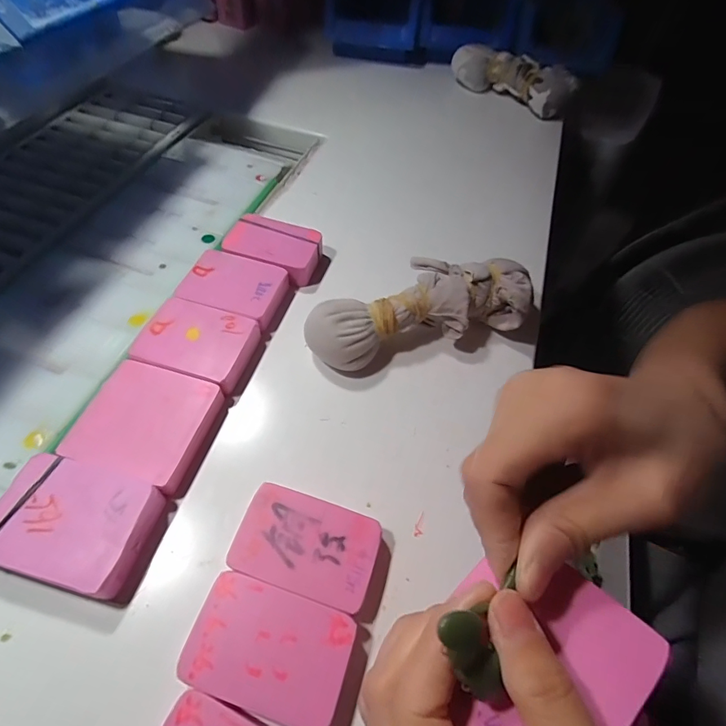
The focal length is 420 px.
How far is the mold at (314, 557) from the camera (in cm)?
22.0
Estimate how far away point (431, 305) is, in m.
0.276
